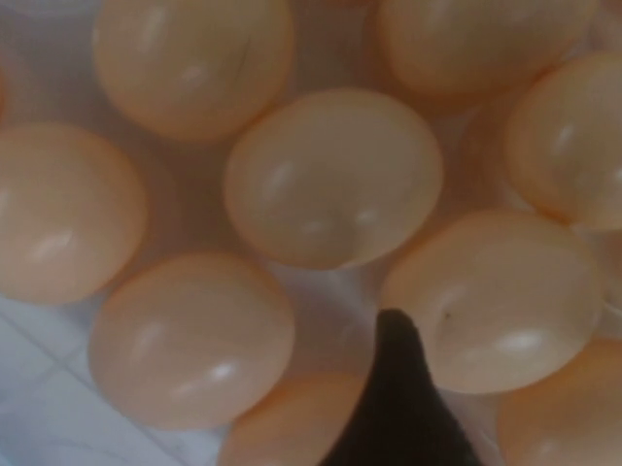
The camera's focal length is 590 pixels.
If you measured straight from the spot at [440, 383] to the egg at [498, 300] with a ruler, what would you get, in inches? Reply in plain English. Measured in 3D, the distance from the spot at [440, 383] to the egg at [498, 300] is 1.0 in.
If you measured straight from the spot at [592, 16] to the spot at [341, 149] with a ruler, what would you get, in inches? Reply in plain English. Measured in 3D, the distance from the spot at [592, 16] to the spot at [341, 149] is 2.7 in.
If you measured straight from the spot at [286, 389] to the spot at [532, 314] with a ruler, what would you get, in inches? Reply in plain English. Measured in 3D, the distance from the spot at [286, 389] to the spot at [532, 314] is 2.4 in.
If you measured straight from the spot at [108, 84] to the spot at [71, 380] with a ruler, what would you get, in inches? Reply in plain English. Measured in 3D, the distance from the spot at [108, 84] to the spot at [71, 380] is 3.6 in.
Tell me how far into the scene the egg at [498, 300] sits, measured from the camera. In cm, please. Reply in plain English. The egg at [498, 300] is at a depth of 13.5 cm.
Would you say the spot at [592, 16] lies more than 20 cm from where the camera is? Nope.
